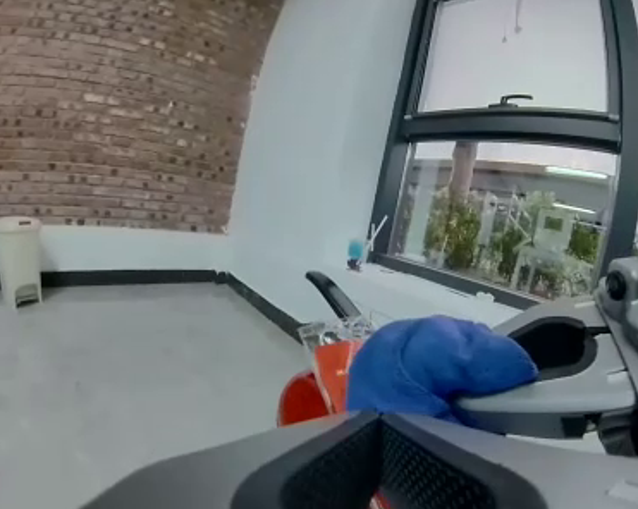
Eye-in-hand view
Prompt: is the spot at (370, 119) nearer to camera compared to the spot at (257, 315)
Yes or no?
Response: Yes

Prompt: depth check: the spot at (549, 263) vs the spot at (174, 227), which is farther
Response: The spot at (174, 227)

Prompt: I want to know how far the spot at (174, 227) is from the spot at (549, 263). Give it in centimeters.
Response: 202.3 cm

Prompt: distance from camera to the spot at (355, 198) (centimeters)?
Response: 107.1 cm

Prompt: What distance is the spot at (198, 112) from the camera at (centimeters)?
Response: 161.8 cm

